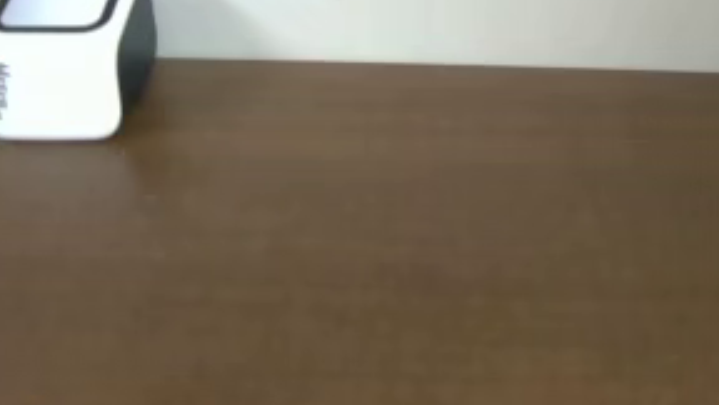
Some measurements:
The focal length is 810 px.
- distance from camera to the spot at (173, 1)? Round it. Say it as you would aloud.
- Twenty-five inches
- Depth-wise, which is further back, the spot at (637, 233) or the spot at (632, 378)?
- The spot at (637, 233)
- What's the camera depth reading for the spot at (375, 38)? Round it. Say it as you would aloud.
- Twenty-four inches
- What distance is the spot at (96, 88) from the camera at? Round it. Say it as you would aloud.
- Twenty inches
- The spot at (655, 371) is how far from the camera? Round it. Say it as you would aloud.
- Thirteen inches
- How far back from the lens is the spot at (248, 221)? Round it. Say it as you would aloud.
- Eighteen inches
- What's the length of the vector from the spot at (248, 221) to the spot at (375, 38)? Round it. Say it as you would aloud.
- Nine inches
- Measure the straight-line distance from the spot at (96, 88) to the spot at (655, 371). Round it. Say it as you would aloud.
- Fourteen inches
